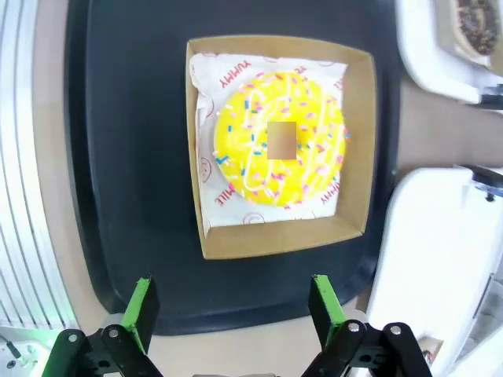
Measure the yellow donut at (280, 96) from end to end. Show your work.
Actual size ~ 8.9 cm
Edges: (279, 72), (279, 206)
Size in pixels = 206 - 72 = 134 px
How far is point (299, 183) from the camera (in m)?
0.19
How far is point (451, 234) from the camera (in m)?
0.30
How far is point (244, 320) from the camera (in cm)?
24.5
